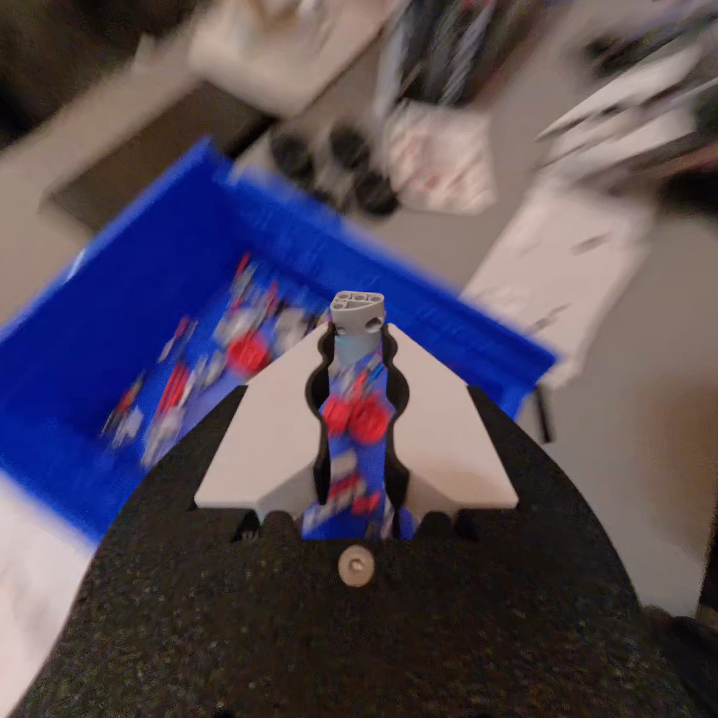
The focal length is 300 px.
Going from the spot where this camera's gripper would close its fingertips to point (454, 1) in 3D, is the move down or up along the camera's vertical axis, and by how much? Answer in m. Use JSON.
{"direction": "up", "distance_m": 0.316}

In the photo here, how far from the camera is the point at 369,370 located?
0.895ft

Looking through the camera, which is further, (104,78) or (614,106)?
(104,78)

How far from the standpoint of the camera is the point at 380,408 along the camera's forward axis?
0.819 feet

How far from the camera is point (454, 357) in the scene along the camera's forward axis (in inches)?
9.52

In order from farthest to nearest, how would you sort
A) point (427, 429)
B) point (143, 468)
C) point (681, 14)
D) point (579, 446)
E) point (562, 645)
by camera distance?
point (681, 14)
point (579, 446)
point (143, 468)
point (427, 429)
point (562, 645)

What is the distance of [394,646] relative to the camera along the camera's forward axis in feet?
0.137

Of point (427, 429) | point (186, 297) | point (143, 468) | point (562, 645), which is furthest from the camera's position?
point (186, 297)

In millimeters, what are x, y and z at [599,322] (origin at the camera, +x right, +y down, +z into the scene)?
(253, -38, 317)

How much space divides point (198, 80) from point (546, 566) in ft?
1.715

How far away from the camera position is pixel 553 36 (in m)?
0.434

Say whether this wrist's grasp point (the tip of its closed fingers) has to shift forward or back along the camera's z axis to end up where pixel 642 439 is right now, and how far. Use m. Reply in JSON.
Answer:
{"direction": "forward", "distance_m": 0.132}

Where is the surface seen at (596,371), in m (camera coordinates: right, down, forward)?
(0.237, 0.013, 0.301)

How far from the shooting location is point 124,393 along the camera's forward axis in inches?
9.78

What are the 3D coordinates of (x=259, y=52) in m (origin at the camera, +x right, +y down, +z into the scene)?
(-0.122, -0.377, 0.370)

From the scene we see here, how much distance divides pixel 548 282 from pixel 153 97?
487 millimetres

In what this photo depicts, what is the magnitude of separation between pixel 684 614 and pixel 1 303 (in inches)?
24.97

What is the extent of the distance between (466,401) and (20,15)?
7.895ft

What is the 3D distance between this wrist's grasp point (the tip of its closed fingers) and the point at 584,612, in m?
0.123

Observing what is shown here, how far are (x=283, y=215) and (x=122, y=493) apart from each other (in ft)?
0.676

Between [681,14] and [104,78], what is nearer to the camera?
[681,14]

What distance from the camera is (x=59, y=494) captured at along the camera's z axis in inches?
5.97

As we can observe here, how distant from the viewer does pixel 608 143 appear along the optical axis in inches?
12.02

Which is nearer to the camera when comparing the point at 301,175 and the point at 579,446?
the point at 579,446

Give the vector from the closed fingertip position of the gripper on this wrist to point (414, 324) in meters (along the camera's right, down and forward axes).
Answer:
(0.043, -0.012, 0.082)

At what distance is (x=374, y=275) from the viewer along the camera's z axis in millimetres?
215

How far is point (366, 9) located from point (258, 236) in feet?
1.353
